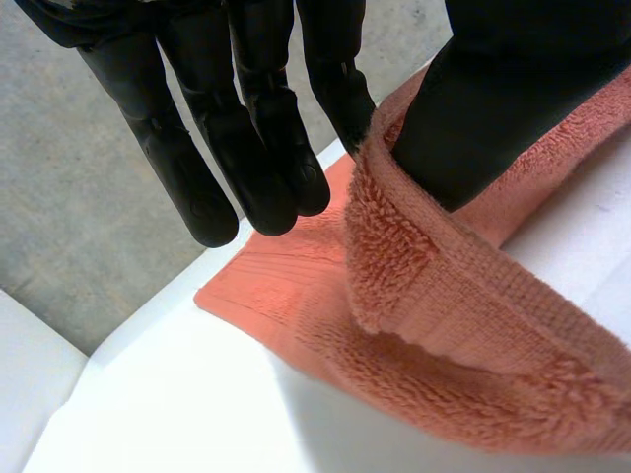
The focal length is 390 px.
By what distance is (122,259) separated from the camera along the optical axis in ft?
1.91

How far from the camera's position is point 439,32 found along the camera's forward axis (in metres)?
0.70

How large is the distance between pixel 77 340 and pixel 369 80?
633mm

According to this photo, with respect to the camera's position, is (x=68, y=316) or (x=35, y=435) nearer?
(x=35, y=435)

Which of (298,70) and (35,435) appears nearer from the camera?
(35,435)

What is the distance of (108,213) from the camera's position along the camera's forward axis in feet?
1.83

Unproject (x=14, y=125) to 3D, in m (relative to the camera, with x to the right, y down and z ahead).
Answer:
(-0.388, -0.147, 0.492)

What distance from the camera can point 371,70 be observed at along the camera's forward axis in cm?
67.0

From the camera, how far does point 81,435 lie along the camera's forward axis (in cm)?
35.3

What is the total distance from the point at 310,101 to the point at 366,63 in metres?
0.13

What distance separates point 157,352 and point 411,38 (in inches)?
25.58

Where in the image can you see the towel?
(444, 325)

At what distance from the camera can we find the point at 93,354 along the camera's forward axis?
1.827 feet

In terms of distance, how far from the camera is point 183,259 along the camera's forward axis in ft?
2.02

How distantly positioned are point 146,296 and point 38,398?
0.622 feet

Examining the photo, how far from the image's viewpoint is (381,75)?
2.225 feet

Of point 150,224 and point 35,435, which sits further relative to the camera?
point 150,224

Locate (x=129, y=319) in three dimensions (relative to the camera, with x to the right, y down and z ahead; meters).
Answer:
(-0.278, 0.119, 0.573)
